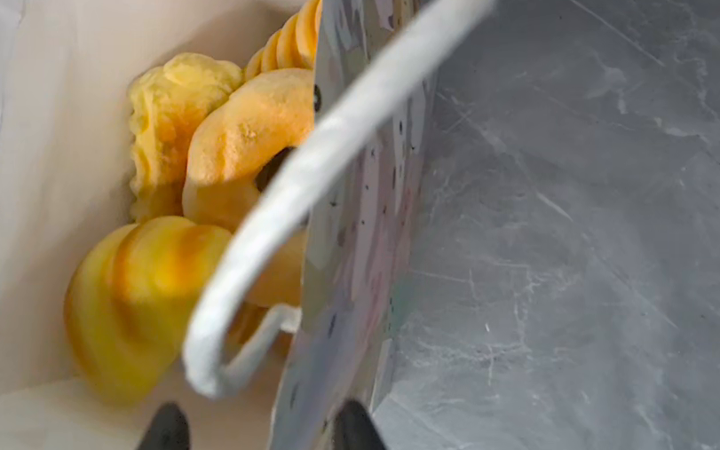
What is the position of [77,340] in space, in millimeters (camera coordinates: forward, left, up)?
(220, 105, -40)

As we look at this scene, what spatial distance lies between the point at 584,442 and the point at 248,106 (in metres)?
0.246

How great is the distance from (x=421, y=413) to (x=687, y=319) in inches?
5.76

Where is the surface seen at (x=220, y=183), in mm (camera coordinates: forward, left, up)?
(262, 62, 18)

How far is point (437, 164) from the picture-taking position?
389mm

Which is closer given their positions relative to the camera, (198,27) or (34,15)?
(34,15)

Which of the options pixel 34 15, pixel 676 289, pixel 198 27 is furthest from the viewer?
pixel 676 289

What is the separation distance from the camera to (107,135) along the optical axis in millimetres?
263

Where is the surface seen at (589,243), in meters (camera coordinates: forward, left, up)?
(0.369, -0.123, -0.005)

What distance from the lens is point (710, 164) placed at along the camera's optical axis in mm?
357

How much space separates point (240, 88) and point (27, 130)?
0.092 m

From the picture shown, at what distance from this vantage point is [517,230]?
0.378 meters

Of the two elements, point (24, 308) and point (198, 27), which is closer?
point (24, 308)

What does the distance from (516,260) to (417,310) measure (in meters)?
0.063

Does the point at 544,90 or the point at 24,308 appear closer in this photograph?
the point at 24,308

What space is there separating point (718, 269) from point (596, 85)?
10.6 centimetres

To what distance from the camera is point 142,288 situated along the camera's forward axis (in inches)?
8.39

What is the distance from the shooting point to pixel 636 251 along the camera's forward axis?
1.195 feet

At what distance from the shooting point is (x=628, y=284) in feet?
1.196

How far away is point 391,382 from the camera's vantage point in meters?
0.388

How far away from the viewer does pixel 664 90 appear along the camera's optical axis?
0.363 m

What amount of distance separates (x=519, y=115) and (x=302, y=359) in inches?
10.84

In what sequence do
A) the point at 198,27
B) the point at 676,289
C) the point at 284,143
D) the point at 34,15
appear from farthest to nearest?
the point at 676,289, the point at 198,27, the point at 284,143, the point at 34,15
